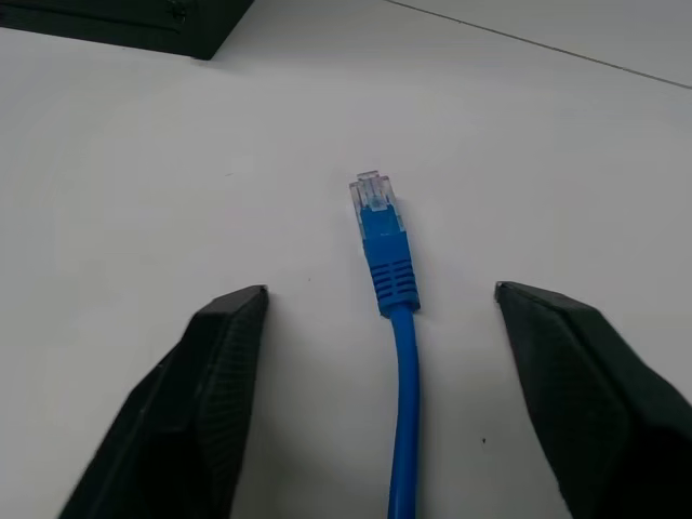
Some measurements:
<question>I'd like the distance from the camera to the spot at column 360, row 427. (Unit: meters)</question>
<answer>In camera coordinates, the spot at column 360, row 427 has a depth of 0.090m.</answer>
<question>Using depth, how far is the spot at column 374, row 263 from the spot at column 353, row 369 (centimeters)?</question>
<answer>Between the spot at column 374, row 263 and the spot at column 353, row 369, the distance is 2.7cm.</answer>
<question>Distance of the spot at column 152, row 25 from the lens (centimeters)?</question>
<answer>Looking through the camera, the spot at column 152, row 25 is about 16.4cm away.</answer>
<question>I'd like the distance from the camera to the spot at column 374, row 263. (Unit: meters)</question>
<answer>The range from the camera to the spot at column 374, row 263 is 0.108m.</answer>
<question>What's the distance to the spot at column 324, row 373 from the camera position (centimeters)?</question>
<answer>Along the camera's viewing axis, the spot at column 324, row 373 is 9.6cm out.</answer>
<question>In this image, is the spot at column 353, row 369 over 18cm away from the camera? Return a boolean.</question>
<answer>False</answer>
